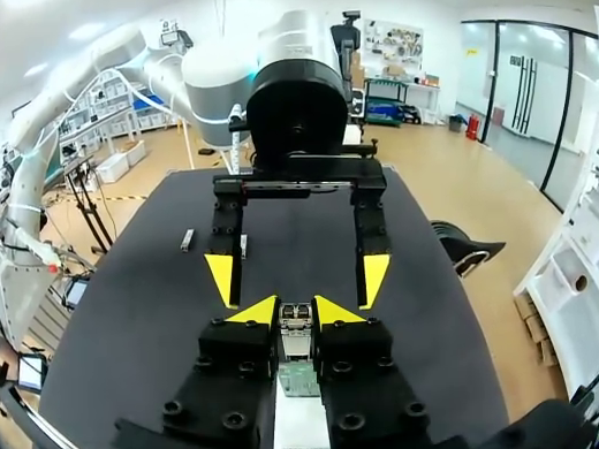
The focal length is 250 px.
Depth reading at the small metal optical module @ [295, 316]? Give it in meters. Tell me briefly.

It's 0.10 meters away.

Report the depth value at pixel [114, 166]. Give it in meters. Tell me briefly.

It's 2.32 meters away.

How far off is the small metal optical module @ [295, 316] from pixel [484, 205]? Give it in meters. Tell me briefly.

About 2.34 meters.

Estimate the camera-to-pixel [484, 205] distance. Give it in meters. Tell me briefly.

Close to 1.73 meters.

